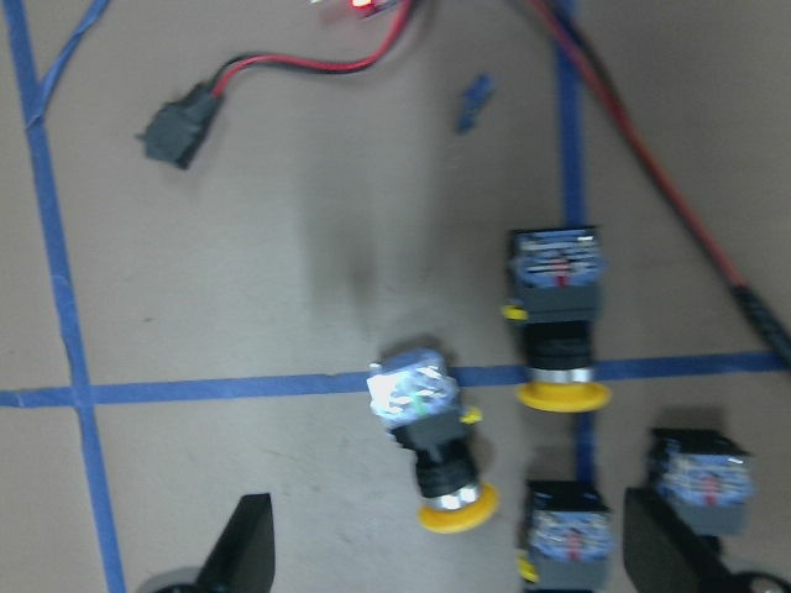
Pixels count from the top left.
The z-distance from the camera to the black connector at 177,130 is 24.3 cm.
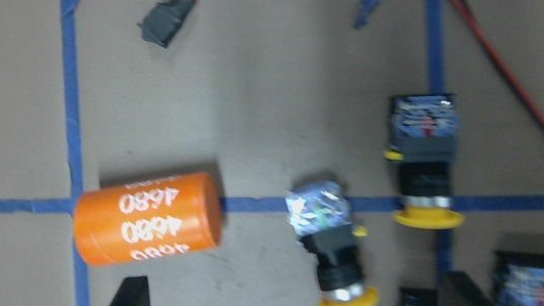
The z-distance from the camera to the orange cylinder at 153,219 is 27.5 cm.
